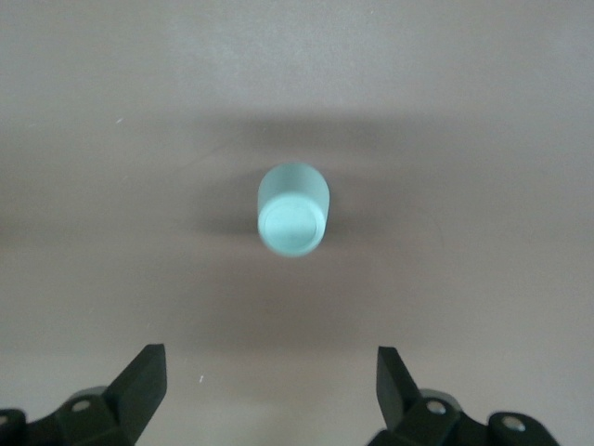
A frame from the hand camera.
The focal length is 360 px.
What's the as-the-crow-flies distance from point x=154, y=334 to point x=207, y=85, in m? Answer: Around 0.295 m.
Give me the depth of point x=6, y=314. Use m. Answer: Around 0.421 m.
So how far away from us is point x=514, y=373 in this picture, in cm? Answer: Around 45.4 cm.
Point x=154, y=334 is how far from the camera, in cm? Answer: Around 43.1 cm.
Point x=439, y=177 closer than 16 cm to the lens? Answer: Nope.
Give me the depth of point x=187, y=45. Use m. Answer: Around 0.319 m.
